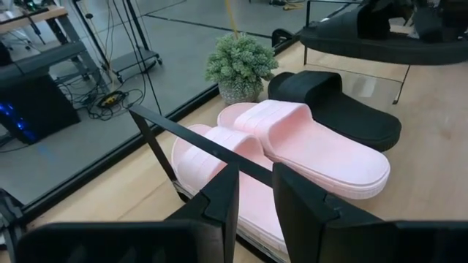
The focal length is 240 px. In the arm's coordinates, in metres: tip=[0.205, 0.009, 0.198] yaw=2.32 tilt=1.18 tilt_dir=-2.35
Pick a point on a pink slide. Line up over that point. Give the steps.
Pink slide: at (346, 167)
Spot straight below the gripper: below the image
Error right in the image: about 0.106 m
Error up in the image: about 0.112 m
Image right, in the arm's axes = (cos(yaw), sin(yaw)) = (cos(2.32), sin(2.32)) = (-0.681, 0.732)
Image up, in the arm's axes = (-sin(yaw), cos(yaw)) = (-0.732, -0.681)
Move = error right * image right + error up * image up = 0.106 * (-0.681, 0.732) + 0.112 * (-0.732, -0.681) = (-0.154, 0.001) m
Goal = tip + move = (0.205, 0.009) + (-0.154, 0.001) = (0.051, 0.010) m
Length of the move = sqrt((-0.154)^2 + 0.001^2) = 0.154 m
Lined up to begin with (within 0.02 m)? 0.154 >= 0.02, so no
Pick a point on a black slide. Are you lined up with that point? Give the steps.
Black slide: at (312, 88)
Spot straight below the gripper: below the image
Error right in the image: about 0.094 m
Error up in the image: about 0.247 m
Image right, in the arm's axes = (cos(yaw), sin(yaw)) = (cos(2.32), sin(2.32)) = (-0.681, 0.732)
Image up, in the arm's axes = (-sin(yaw), cos(yaw)) = (-0.732, -0.681)
Move = error right * image right + error up * image up = 0.094 * (-0.681, 0.732) + 0.247 * (-0.732, -0.681) = (-0.245, -0.099) m
Goal = tip + move = (0.205, 0.009) + (-0.245, -0.099) = (-0.040, -0.090) m
Length of the move = sqrt((-0.245)^2 + (-0.099)^2) = 0.264 m
Lined up (within 0.02 m)? 0.264 >= 0.02, so no
